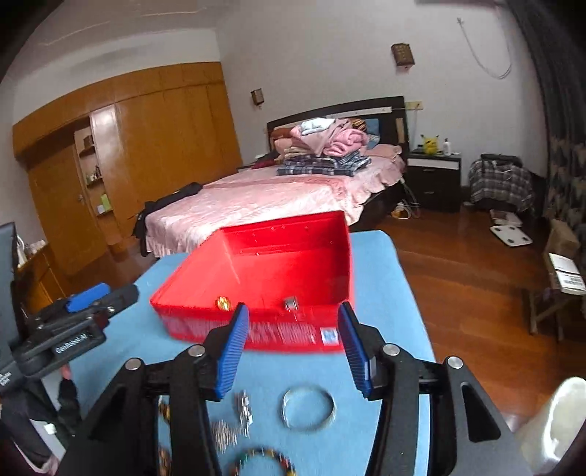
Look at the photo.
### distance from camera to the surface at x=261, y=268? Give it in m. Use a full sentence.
The estimated depth of the surface at x=261, y=268 from the camera is 0.390 m.

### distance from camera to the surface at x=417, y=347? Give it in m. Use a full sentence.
The estimated depth of the surface at x=417, y=347 from the camera is 0.186 m.

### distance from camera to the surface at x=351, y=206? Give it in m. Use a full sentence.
The estimated depth of the surface at x=351, y=206 from the camera is 1.222 m.

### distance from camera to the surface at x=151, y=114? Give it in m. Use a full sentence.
The estimated depth of the surface at x=151, y=114 from the camera is 2.270 m.

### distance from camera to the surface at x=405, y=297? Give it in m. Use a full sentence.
The estimated depth of the surface at x=405, y=297 from the camera is 0.252 m.

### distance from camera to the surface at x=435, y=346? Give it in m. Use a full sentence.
The estimated depth of the surface at x=435, y=346 from the camera is 0.636 m.

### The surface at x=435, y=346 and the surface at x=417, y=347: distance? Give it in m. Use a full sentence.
A straight line from the surface at x=435, y=346 to the surface at x=417, y=347 would be 0.643 m long.

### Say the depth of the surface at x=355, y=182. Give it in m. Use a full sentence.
From where the picture was taken, the surface at x=355, y=182 is about 1.267 m away.

